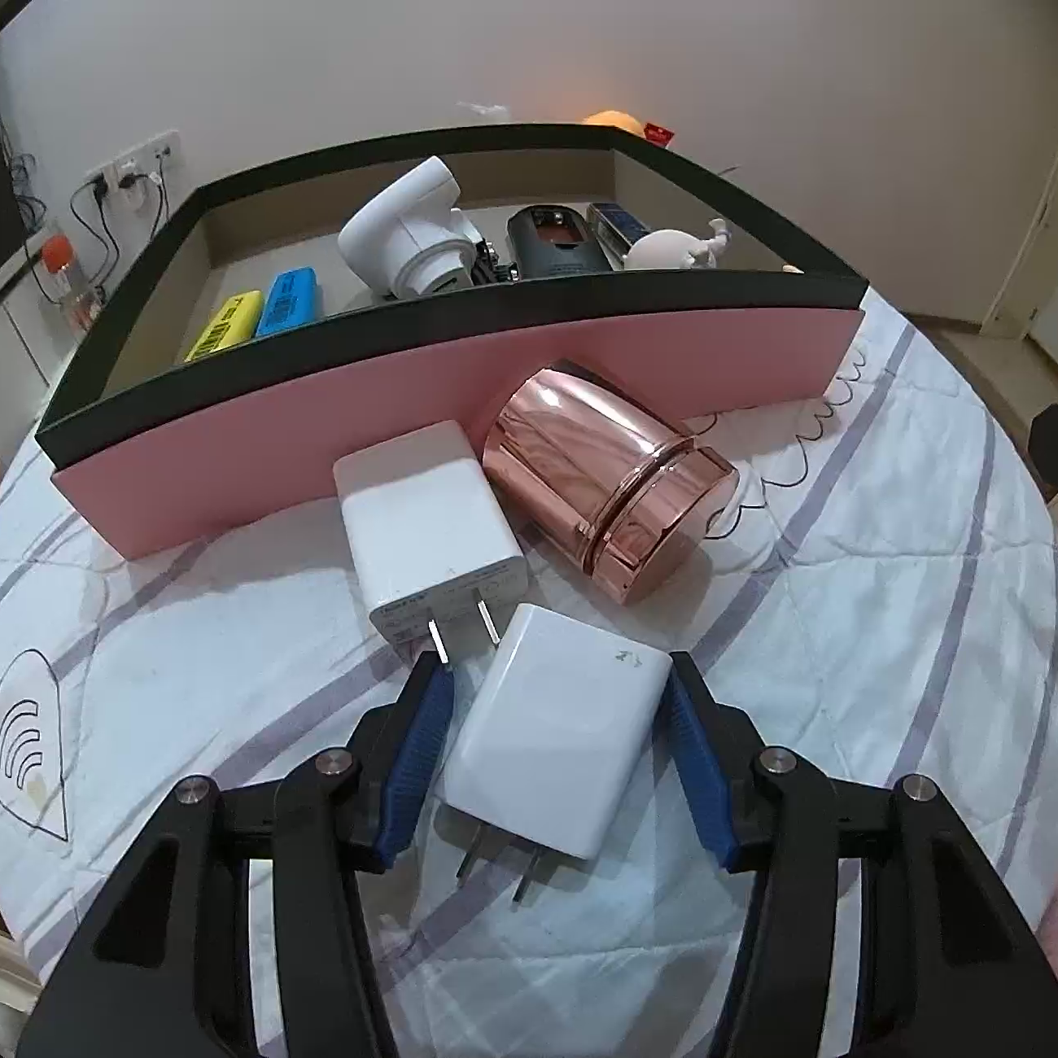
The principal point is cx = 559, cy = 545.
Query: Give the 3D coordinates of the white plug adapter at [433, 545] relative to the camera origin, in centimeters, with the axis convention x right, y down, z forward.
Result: (-2.7, 0.2, 11.5)
